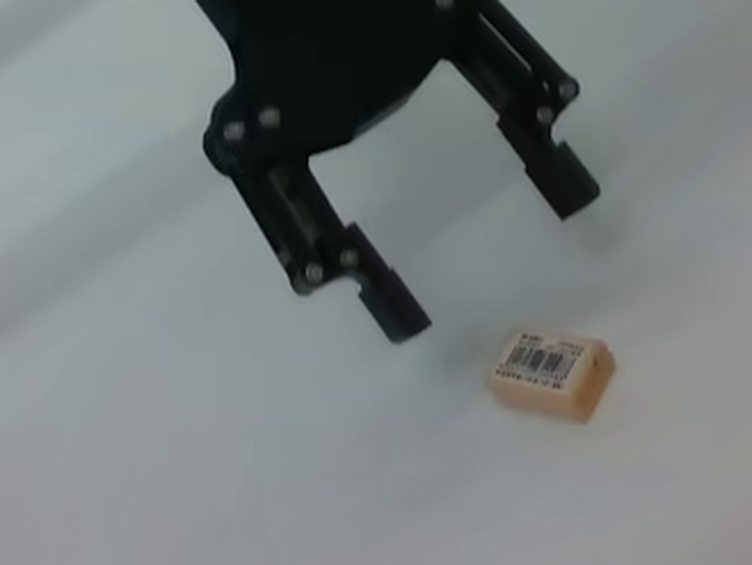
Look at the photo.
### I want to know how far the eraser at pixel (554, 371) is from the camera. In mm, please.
400

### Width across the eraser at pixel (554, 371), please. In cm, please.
2.3

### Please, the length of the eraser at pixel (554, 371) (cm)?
3.3

